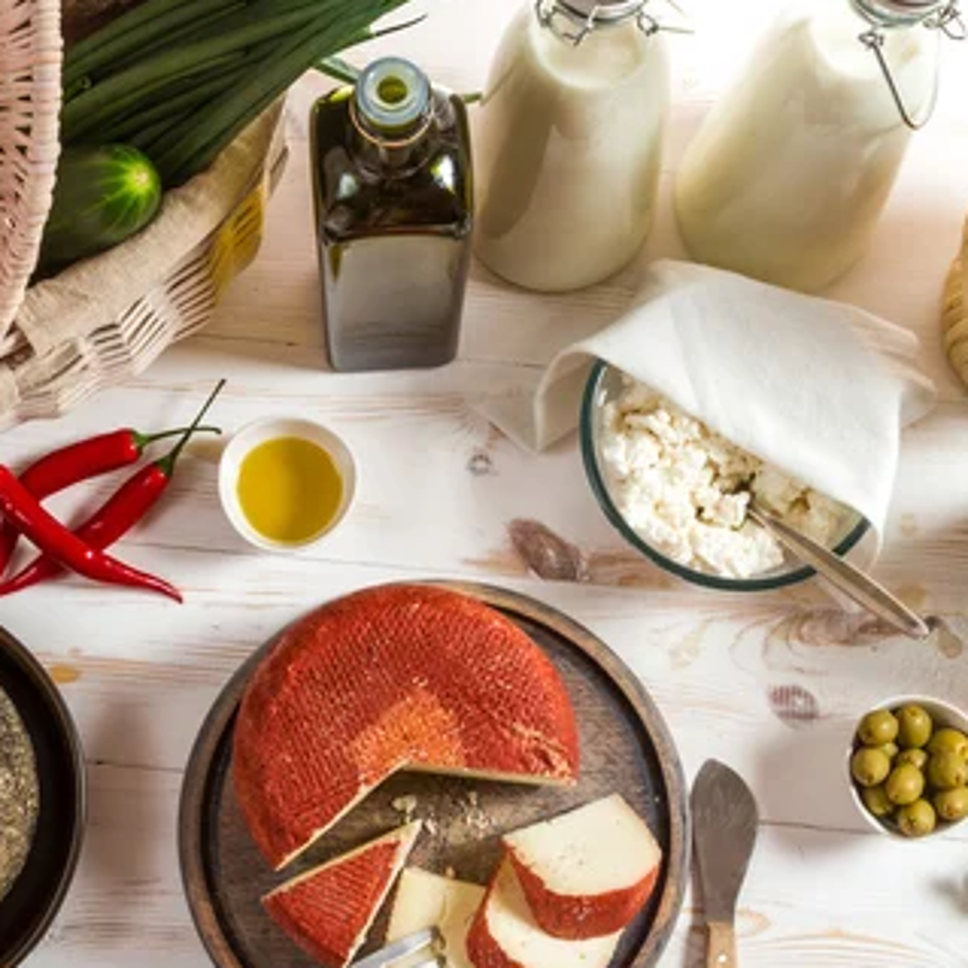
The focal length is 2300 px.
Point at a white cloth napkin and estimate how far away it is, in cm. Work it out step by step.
Location: (751, 377)
Endpoints: (484, 402), (933, 402)
Apparent size = 933 - 484 = 449 px
Real size: about 21.4 cm
Distance from the camera = focal length * real size / apparent size = 2300 * 21.4 / 449 = 109.6 cm
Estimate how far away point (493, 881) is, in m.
1.09
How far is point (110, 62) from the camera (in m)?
1.01
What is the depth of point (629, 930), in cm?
109.7
